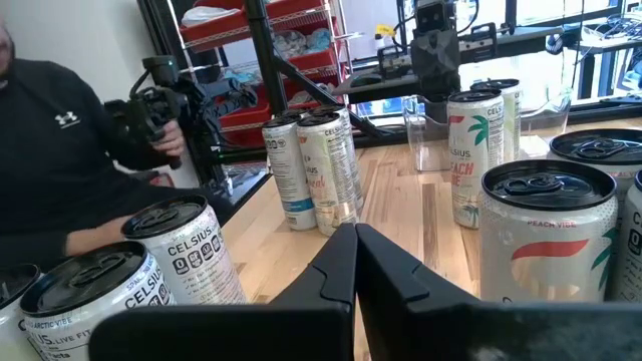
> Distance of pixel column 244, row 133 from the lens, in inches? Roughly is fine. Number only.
122
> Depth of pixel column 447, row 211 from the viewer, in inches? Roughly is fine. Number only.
17
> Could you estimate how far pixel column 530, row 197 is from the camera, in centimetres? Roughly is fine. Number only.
17
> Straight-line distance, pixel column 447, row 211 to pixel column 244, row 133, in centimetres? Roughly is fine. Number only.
287
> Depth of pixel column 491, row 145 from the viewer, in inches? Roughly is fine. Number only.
14
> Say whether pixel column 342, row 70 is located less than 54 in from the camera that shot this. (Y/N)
N
